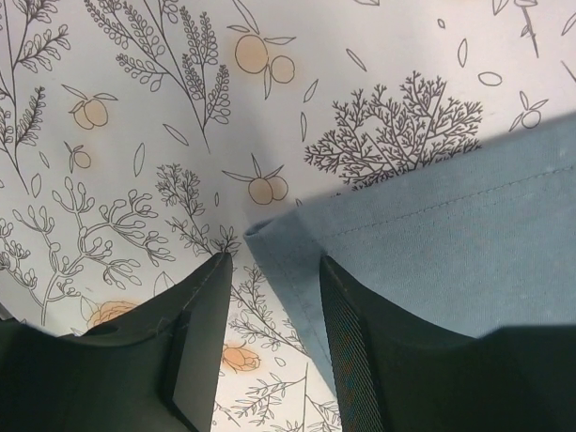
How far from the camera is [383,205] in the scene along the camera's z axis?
138mm

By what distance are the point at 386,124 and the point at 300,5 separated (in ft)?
0.15

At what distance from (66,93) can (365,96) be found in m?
0.10

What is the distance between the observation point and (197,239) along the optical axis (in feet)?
0.50

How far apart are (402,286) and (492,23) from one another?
9.7 cm

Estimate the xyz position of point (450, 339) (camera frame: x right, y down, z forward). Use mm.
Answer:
(32, 24, 72)

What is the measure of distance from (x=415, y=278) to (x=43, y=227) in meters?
0.16

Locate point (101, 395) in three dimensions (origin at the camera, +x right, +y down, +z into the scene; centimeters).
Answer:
(-2.5, 2.4, 4.8)

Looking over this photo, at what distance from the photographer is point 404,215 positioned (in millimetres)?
139

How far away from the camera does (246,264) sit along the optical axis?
0.511 feet

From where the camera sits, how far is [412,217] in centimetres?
13.9

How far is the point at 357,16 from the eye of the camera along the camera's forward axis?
0.364 ft

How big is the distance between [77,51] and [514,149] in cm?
15.0

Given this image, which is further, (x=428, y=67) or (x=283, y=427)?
(x=283, y=427)

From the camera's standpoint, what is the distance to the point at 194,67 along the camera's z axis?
0.12 m

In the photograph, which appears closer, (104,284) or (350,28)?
(350,28)

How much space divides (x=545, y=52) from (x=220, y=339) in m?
0.14

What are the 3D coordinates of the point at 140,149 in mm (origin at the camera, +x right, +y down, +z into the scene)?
(-55, -25, 135)

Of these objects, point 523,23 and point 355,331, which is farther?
point 523,23

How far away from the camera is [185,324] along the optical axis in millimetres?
80

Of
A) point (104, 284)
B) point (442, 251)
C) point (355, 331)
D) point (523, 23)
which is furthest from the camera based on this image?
point (104, 284)

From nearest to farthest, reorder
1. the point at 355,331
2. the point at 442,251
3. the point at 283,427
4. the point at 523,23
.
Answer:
the point at 355,331
the point at 523,23
the point at 442,251
the point at 283,427

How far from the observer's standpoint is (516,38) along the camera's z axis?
111mm
